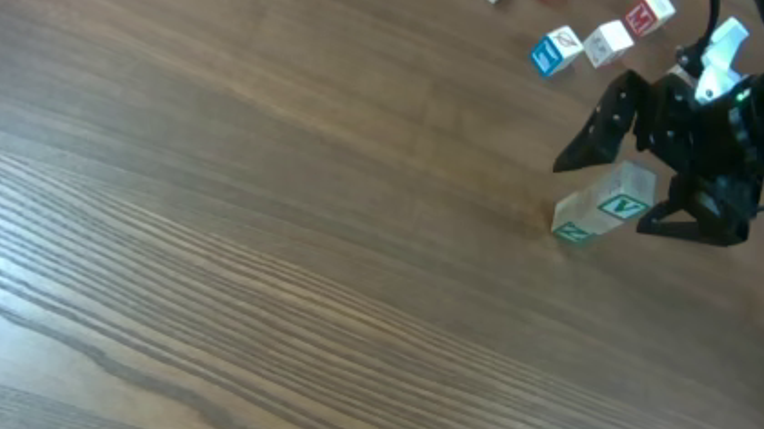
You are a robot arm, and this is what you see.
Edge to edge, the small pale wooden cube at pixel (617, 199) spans 4.0cm.
